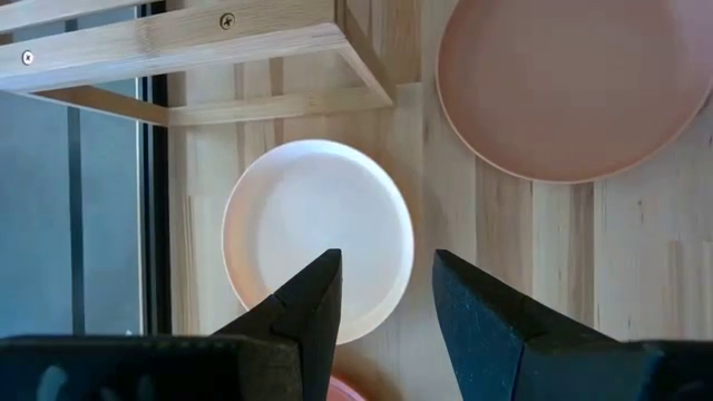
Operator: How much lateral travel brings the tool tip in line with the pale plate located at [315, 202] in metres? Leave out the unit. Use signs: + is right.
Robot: -0.052
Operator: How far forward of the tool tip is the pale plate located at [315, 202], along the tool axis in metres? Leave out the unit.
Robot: 0.227
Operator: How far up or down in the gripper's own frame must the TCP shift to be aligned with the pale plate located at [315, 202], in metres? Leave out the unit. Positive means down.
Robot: 0.061
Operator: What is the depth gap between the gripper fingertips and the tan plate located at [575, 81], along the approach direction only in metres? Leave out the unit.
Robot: 0.200
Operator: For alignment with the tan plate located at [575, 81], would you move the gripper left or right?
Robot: right
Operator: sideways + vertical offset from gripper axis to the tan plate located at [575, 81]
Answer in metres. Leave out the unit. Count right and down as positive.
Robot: [0.159, -0.049]
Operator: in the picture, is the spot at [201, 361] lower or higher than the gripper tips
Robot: lower
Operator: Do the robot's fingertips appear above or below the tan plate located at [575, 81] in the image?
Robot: below
